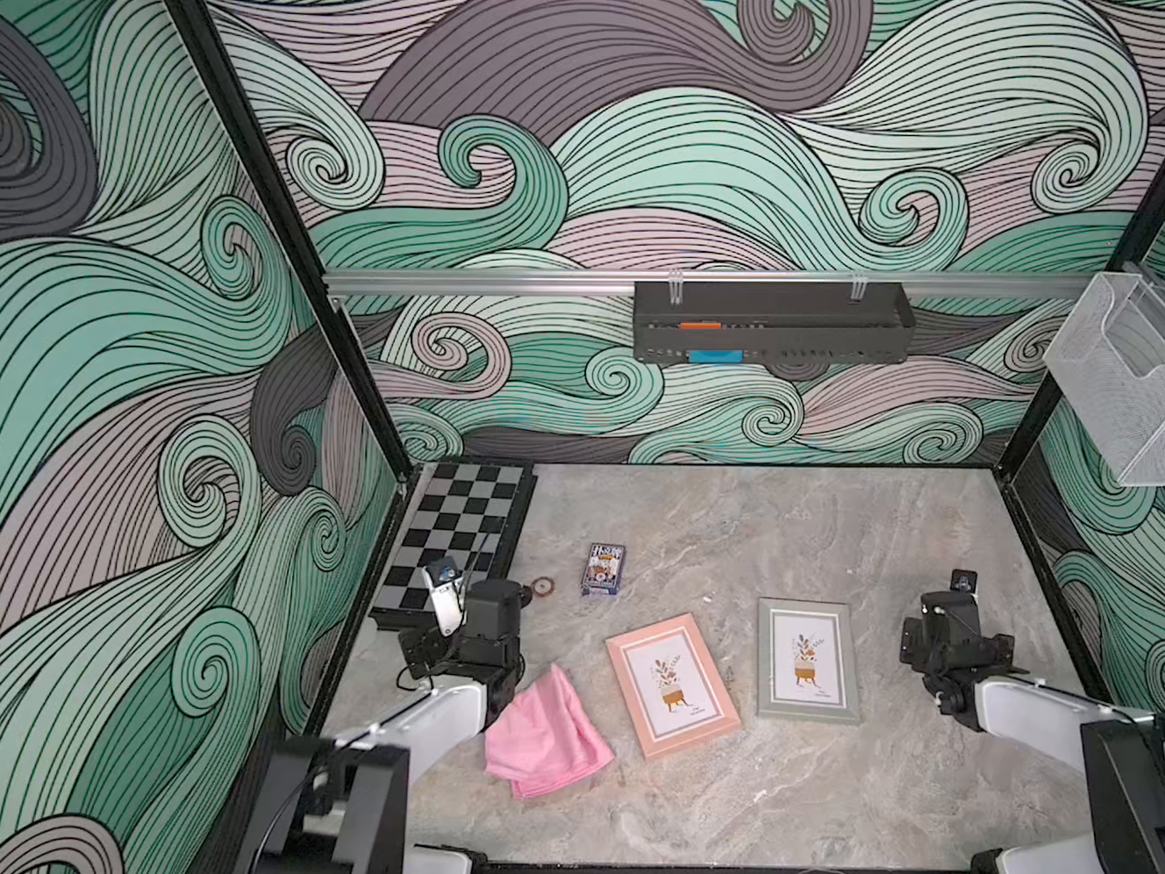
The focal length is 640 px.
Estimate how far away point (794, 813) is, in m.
0.834
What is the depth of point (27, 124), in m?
0.555
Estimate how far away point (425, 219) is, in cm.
91.4
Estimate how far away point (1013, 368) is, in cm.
111.4
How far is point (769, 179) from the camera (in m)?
0.875
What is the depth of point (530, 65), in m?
0.777
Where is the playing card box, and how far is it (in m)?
(602, 576), 1.051 m
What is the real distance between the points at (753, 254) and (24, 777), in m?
1.004
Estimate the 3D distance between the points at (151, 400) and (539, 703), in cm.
57.9
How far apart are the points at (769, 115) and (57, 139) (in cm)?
74.0
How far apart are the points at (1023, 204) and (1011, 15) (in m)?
0.233
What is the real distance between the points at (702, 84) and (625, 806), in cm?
91.8
